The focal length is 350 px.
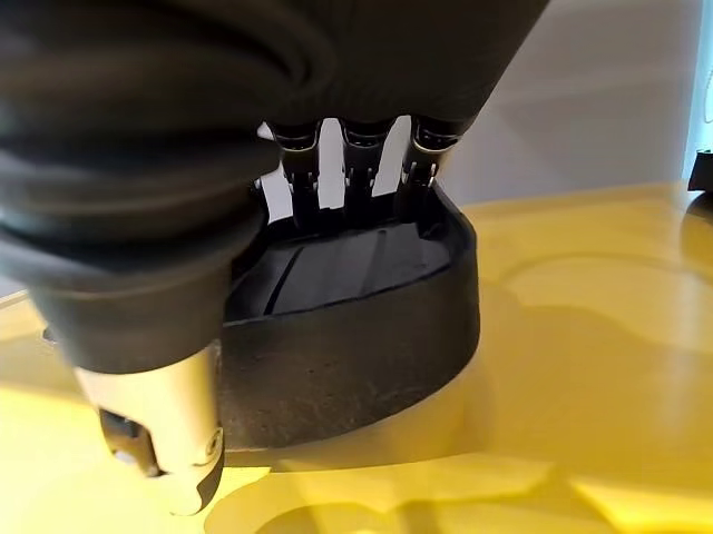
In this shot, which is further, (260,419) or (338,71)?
(260,419)

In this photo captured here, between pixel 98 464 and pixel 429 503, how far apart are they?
5.89 inches

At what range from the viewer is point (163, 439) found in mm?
77

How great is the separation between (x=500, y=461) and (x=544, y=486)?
0.052ft

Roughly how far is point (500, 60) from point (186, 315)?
0.257ft

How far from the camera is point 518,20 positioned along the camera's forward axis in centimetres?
6.1

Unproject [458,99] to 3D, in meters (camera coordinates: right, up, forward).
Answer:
(0.027, 0.043, 0.081)

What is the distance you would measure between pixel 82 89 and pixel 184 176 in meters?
0.01

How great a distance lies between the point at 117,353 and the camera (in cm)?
6.3

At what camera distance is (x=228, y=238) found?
0.06 metres

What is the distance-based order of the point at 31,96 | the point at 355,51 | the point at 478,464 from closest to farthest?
1. the point at 31,96
2. the point at 355,51
3. the point at 478,464

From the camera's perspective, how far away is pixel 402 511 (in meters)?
0.13

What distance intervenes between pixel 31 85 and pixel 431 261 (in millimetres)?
148

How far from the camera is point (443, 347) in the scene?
0.12 meters

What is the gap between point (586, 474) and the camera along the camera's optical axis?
130mm

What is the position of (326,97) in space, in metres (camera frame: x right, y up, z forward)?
(-0.003, 0.038, 0.071)

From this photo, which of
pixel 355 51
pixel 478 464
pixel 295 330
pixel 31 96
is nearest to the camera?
pixel 31 96

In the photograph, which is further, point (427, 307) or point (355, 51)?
point (427, 307)

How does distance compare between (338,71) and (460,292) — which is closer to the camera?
(338,71)

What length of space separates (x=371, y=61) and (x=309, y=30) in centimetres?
1.6

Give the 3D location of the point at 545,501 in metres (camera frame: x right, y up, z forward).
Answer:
(0.073, -0.077, 0.124)

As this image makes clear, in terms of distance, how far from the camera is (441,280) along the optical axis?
108 millimetres

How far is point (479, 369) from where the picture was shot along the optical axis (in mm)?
175
